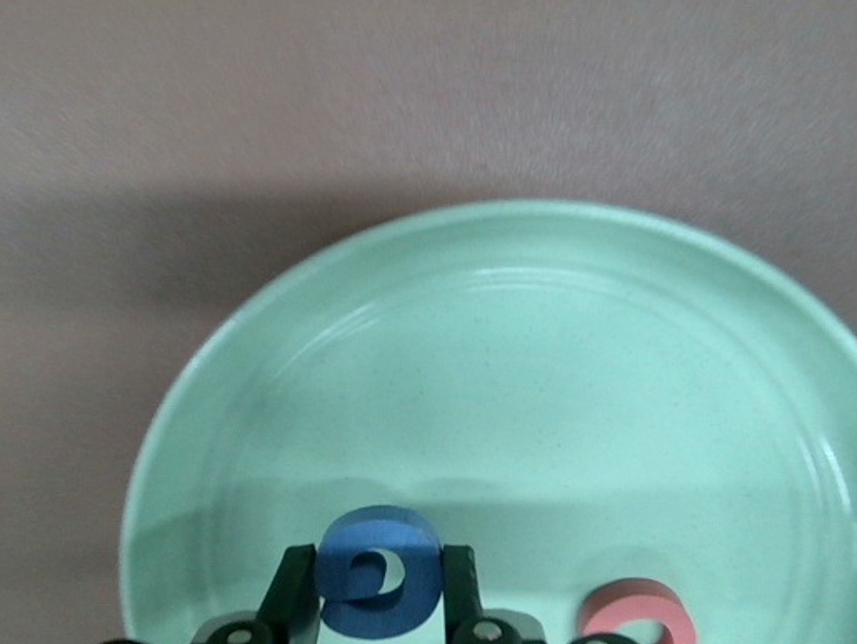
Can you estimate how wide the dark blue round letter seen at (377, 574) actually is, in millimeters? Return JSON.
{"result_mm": 29}

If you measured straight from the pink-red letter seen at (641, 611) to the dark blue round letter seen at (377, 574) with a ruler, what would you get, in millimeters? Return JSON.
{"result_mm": 78}

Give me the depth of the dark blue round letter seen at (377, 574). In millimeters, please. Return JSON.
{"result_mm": 149}

